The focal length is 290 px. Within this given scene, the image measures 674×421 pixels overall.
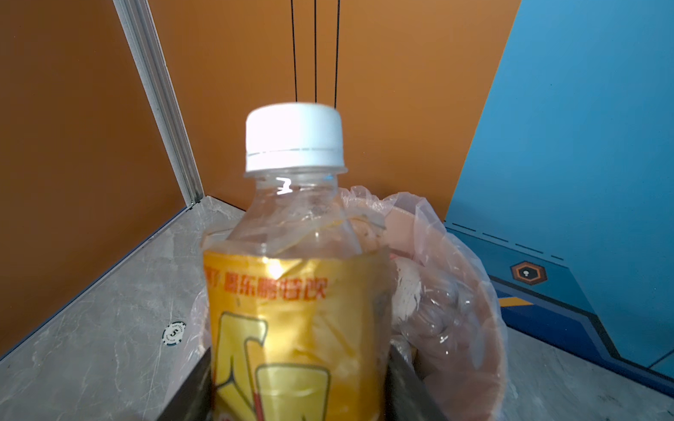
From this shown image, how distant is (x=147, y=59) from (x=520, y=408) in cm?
85.2

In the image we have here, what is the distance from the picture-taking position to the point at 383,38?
377mm

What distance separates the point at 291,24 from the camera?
0.411m

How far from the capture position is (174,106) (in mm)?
614

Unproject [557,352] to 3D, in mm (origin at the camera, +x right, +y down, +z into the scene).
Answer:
(347, 211, 524)

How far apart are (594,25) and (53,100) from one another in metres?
0.748

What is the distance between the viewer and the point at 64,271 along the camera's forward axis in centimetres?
53.8

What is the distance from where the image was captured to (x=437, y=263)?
0.281m

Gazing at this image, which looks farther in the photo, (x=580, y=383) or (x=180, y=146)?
(x=180, y=146)

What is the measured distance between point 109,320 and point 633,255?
0.805 m

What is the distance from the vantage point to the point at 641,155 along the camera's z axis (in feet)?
1.157

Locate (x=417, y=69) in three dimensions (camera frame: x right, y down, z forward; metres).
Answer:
(0.102, -0.174, 0.384)

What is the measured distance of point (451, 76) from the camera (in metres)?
0.373

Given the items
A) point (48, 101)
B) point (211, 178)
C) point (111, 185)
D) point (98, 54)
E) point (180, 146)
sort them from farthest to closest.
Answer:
point (211, 178) → point (180, 146) → point (111, 185) → point (98, 54) → point (48, 101)

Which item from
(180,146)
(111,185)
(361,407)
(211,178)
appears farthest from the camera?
(211,178)

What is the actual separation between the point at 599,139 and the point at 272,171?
1.368 ft

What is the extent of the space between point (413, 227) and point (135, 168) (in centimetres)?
62.3

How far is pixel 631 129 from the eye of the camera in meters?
0.342

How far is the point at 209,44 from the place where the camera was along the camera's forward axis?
1.599ft

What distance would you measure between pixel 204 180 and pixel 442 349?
67.5cm

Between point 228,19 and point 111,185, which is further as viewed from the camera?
point 111,185

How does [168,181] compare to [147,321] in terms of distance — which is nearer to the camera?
[147,321]

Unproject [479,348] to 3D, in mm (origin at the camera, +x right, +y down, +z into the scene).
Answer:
(102, 93, 231)
